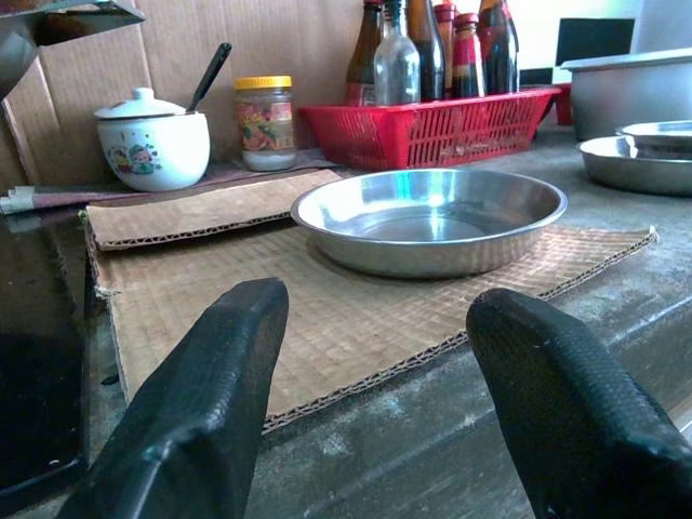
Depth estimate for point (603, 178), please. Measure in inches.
16.2
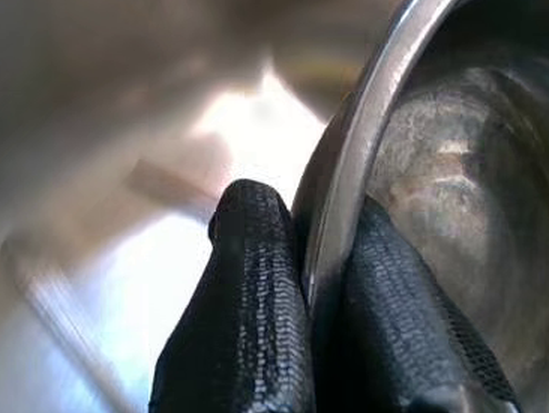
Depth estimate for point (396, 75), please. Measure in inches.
3.1
